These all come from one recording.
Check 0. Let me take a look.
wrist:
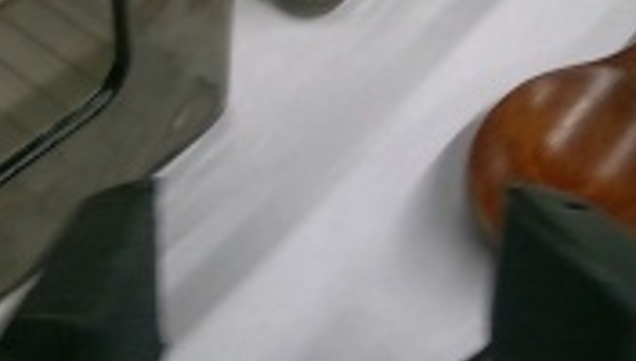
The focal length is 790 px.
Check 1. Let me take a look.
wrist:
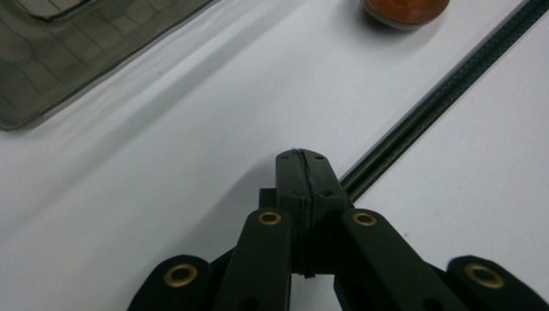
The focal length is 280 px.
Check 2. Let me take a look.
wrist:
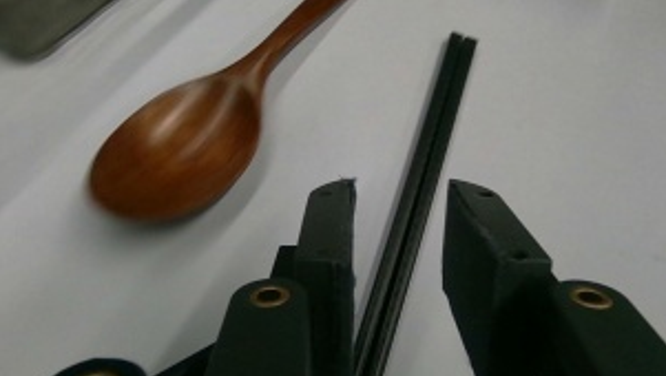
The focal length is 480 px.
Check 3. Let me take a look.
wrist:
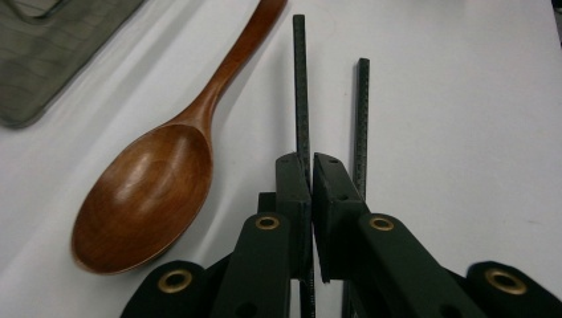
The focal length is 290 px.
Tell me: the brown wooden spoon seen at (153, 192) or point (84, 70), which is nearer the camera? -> brown wooden spoon seen at (153, 192)
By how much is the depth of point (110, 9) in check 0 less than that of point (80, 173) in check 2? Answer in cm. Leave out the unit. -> 4.0
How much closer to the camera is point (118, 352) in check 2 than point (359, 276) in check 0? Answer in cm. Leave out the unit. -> 2.4
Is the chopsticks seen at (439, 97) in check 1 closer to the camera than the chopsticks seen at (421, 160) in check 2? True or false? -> True.
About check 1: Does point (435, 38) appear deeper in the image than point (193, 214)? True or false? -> True.
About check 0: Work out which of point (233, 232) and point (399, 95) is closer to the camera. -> point (233, 232)
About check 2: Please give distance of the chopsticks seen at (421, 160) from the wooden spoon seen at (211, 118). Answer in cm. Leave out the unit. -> 7.6
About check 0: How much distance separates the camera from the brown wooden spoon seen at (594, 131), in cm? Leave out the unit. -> 16.3
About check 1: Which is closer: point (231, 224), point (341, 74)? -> point (231, 224)
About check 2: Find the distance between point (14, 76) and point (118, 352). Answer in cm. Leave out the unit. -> 11.4
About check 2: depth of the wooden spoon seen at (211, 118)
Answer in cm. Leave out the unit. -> 15.9
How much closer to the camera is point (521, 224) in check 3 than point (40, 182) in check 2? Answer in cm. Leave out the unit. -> 2.7
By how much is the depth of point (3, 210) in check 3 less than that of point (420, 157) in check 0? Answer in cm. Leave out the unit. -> 6.2
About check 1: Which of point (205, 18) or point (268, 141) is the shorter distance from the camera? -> point (268, 141)
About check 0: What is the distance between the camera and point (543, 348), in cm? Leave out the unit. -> 8.6
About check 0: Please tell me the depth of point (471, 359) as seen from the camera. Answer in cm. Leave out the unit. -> 14.9
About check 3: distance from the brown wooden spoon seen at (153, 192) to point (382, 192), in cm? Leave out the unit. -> 10.0
